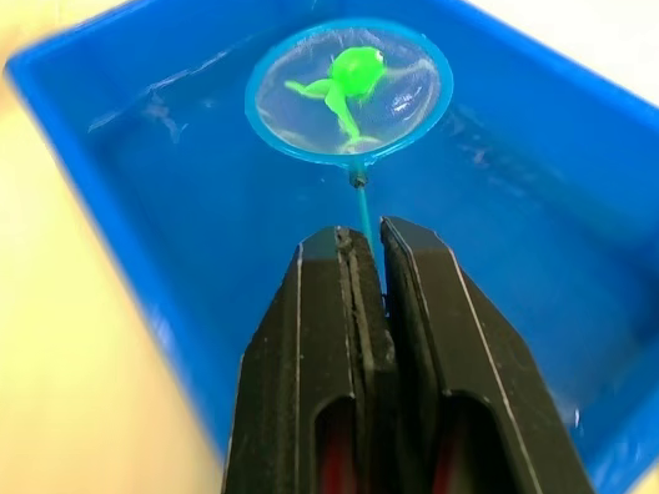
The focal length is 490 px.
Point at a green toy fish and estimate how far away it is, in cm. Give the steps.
Pixel: (357, 69)
Endpoints: (329, 108), (381, 55)
Span in pixels = sqrt((381 - 329)^2 + (108 - 55)^2) = 74 px
True span: about 2.8 cm
Distance from the camera = focal length * true span / span in pixels = 490 * 2.8 / 74 = 18.5 cm
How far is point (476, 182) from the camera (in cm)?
23.0
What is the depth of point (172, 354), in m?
0.150
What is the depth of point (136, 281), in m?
0.165
